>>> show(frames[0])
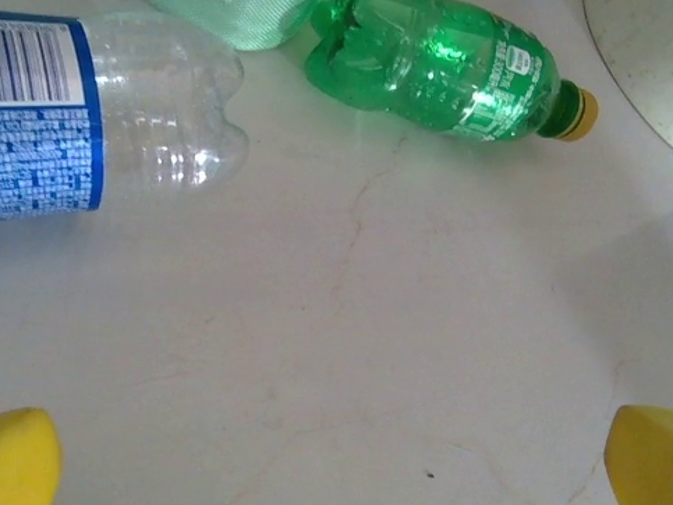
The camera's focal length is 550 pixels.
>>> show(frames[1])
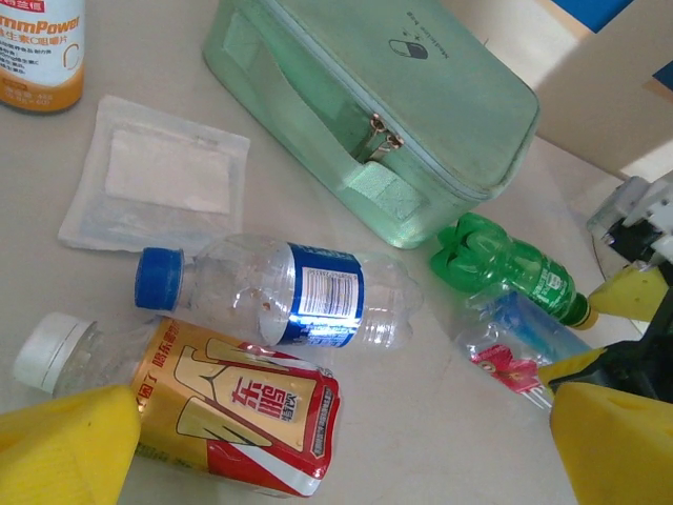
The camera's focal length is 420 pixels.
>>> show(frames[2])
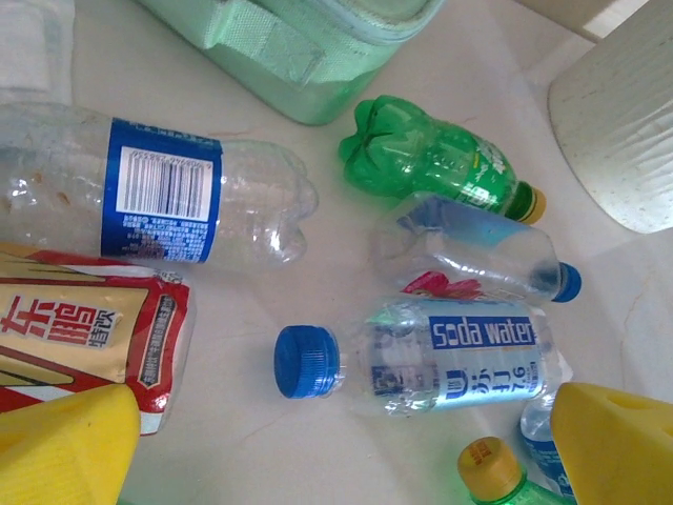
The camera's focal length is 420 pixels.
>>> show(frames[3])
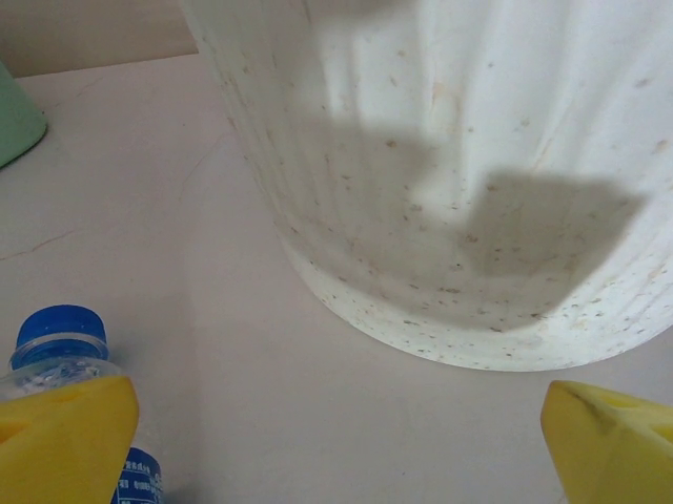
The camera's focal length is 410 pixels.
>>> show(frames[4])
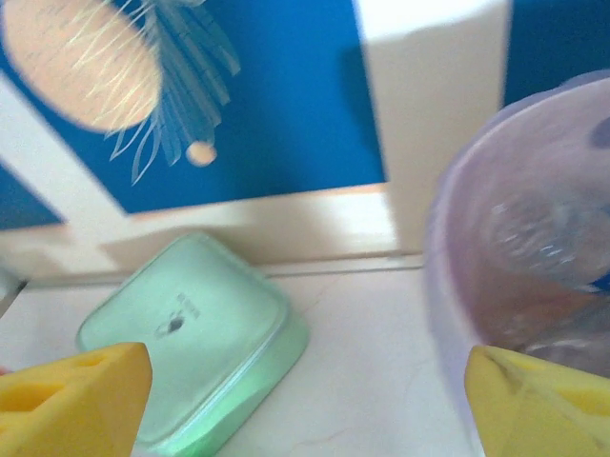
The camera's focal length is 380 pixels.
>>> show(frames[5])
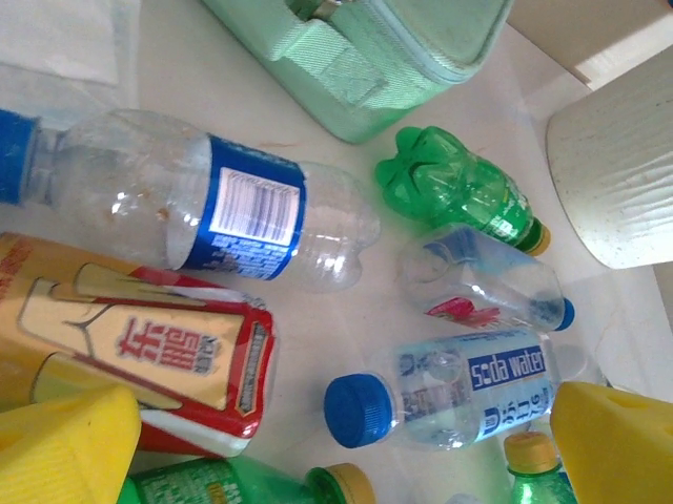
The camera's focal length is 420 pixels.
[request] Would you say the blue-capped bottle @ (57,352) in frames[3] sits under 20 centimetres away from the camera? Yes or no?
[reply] Yes.
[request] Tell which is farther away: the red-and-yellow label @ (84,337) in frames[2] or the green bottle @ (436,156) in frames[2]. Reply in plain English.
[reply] I'd go with the green bottle.
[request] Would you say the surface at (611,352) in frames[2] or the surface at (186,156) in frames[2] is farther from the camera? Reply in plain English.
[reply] The farther one is the surface at (611,352) in frames[2].
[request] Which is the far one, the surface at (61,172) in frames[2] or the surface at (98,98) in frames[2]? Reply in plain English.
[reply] It would be the surface at (98,98) in frames[2].
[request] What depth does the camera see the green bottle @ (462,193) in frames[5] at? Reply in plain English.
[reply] Close to 26.2 centimetres.
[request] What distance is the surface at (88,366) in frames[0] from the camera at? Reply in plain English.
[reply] 16.6 centimetres, roughly.
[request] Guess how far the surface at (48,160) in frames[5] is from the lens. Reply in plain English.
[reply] The depth is 13.3 centimetres.
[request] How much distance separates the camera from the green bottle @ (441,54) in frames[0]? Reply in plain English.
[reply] 23.1 centimetres, roughly.
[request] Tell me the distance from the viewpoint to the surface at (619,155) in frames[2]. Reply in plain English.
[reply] Around 40.0 centimetres.
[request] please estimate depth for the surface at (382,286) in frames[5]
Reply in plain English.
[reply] 26.8 centimetres, roughly.
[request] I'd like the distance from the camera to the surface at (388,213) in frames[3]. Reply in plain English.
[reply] It's about 11.0 centimetres away.
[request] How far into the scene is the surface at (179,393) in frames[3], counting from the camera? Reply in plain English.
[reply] Roughly 17.0 centimetres.
